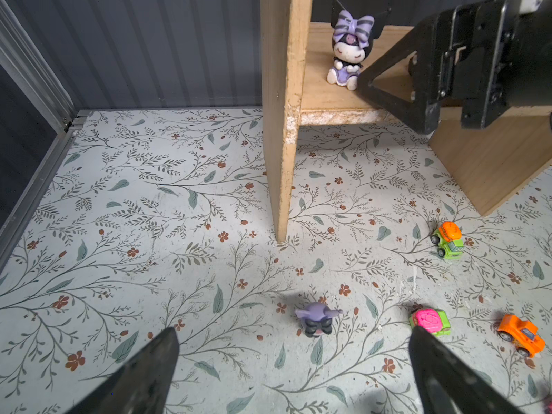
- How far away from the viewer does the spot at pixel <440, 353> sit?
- Approx. 72 mm.
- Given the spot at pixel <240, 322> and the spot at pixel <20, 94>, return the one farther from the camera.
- The spot at pixel <20, 94>.
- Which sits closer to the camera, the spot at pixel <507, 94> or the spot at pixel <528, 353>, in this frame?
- The spot at pixel <507, 94>.
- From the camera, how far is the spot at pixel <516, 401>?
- Approx. 254 mm.
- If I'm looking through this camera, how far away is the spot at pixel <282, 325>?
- Approx. 301 mm.
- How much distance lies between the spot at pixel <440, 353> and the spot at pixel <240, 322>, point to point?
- Approx. 267 mm.
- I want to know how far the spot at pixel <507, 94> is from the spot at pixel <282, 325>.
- Approx. 303 mm.
